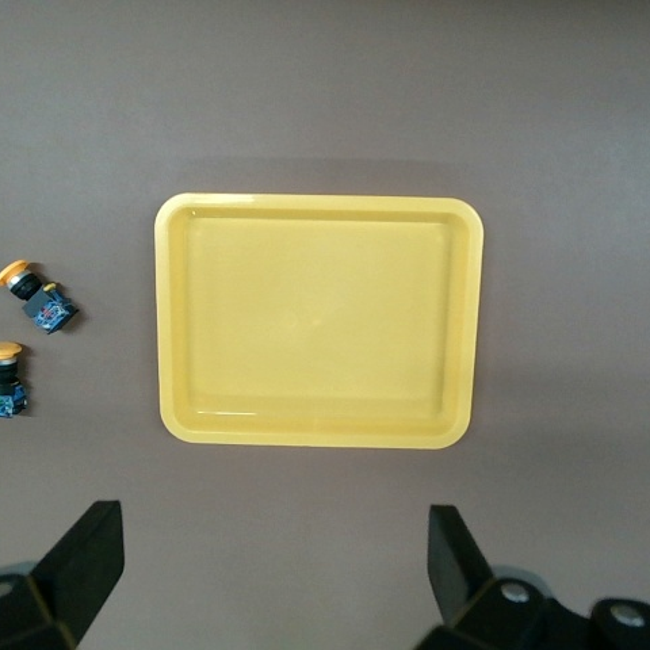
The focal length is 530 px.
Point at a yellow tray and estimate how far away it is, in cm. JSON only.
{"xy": [168, 327], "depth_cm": 54.8}
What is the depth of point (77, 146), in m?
0.547
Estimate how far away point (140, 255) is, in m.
0.565
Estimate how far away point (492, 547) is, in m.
0.610
